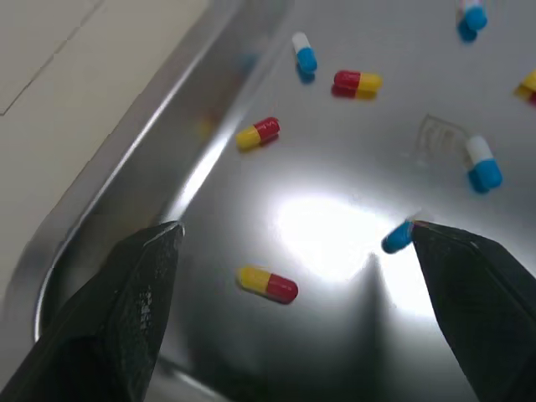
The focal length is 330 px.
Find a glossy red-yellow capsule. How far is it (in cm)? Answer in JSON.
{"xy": [269, 284], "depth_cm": 10.8}
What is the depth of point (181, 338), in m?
0.106
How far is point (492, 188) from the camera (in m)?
0.126
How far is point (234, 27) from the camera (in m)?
0.131
